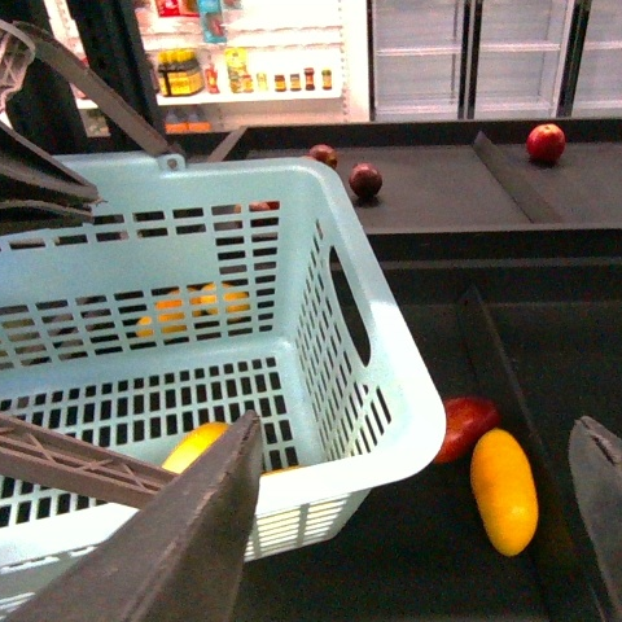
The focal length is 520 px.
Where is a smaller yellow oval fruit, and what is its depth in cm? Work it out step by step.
Position in the image: (500, 469)
Endpoints: (487, 433), (523, 549)
Span in pixels = √((523 − 487)² + (549 − 433)²) = 121 px
True span ≈ 12.0 cm
Distance = focal length × true span / span in pixels = 520 × 12.0 / 121 = 51.6 cm
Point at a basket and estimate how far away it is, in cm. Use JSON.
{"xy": [69, 357], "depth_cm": 48.0}
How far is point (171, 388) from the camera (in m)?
0.487
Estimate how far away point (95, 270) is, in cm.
42.3
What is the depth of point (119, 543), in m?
0.065
